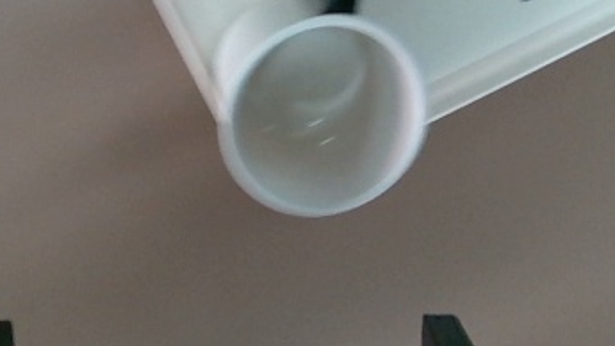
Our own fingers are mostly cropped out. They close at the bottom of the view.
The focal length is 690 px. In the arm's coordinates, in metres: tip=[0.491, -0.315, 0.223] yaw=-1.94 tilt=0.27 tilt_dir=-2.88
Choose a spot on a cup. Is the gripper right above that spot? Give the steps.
Cup: pixel (321, 122)
Spot straight below the gripper: (178, 61)
Offset right in the picture ~ 0.079 m
Offset up in the picture ~ -0.039 m
Picture right, in the arm's axes = (cos(yaw), sin(yaw)) = (cos(-1.94), sin(-1.94)) = (-0.361, -0.933)
Picture up, in the arm's axes = (-sin(yaw), cos(yaw)) = (0.933, -0.361)
Move = offset right * picture right + offset up * picture up = 0.079 * (-0.361, -0.933) + (-0.039) * (0.933, -0.361) = (-0.065, -0.060) m
Target = tip + move = (0.491, -0.315) + (-0.065, -0.060) = (0.426, -0.375) m
Distance to move = sqrt((-0.065)**2 + (-0.060)**2) = 0.088 m
Lined up (within 0.02 m)? 0.088 >= 0.02, so no
